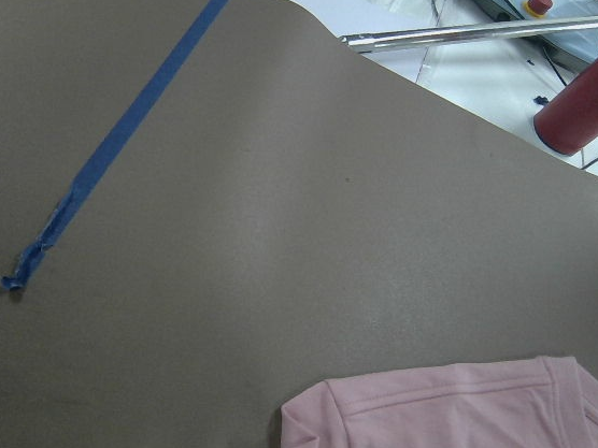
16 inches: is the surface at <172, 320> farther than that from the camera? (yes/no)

no

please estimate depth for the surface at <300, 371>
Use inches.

About 8.8 inches from the camera.

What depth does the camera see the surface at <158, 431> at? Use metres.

Roughly 0.190 metres.

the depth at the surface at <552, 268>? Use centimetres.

32.0 centimetres or so.

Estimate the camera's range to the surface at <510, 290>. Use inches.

11.7 inches from the camera.

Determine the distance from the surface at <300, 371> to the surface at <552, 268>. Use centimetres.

approx 19.0 centimetres

